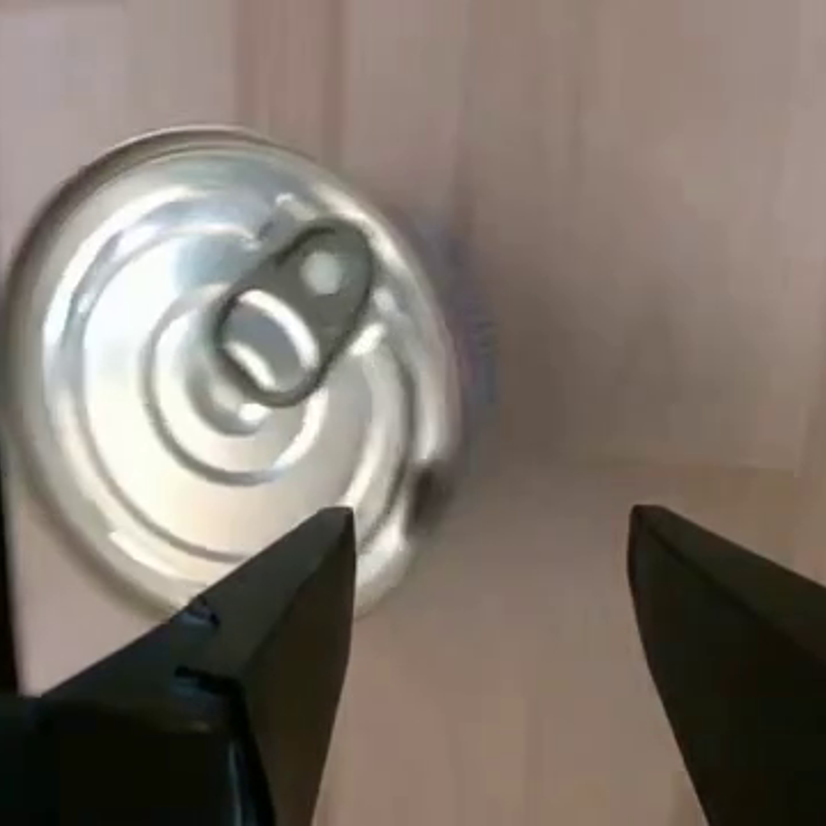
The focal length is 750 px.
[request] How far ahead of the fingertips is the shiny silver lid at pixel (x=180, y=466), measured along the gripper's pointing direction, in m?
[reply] Approx. 0.014 metres.
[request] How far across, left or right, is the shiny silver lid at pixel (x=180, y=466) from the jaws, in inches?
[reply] From here, 2.0 inches to the left.
